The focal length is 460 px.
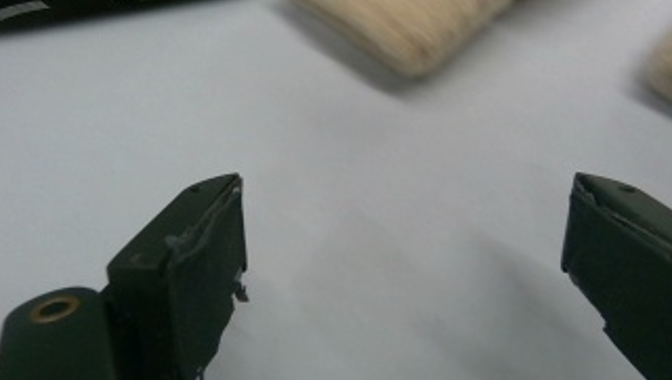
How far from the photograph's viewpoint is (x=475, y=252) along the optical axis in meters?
0.120

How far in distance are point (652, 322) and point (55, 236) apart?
0.145 metres

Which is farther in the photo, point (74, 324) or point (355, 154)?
point (355, 154)

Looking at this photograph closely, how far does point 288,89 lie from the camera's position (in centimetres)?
15.4

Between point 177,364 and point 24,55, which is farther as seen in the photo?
point 24,55

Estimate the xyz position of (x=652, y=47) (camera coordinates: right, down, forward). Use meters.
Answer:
(0.111, -0.050, 0.150)

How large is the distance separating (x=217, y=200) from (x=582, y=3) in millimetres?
157

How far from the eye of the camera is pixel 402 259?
4.79 inches

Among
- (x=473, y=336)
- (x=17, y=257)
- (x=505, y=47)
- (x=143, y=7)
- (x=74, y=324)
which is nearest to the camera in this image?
(x=74, y=324)

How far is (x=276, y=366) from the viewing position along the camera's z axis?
0.112 meters

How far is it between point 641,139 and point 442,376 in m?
0.094

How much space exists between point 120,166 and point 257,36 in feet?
0.216

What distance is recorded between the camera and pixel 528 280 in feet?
0.379

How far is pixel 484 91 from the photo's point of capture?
0.146 m

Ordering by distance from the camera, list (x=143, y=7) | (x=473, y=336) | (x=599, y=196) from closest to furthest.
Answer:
(x=599, y=196) < (x=473, y=336) < (x=143, y=7)

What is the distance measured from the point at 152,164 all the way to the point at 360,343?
0.272 feet

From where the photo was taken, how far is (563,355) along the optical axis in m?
0.106

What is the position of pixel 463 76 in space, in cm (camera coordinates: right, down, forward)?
(4.3, -3.8, 15.0)

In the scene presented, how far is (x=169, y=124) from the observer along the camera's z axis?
0.151 meters

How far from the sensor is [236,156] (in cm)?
14.3

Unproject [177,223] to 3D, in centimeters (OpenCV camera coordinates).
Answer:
(-2.5, 0.5, 7.5)

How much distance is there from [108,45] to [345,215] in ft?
0.375

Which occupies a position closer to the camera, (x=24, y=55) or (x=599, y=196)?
(x=599, y=196)
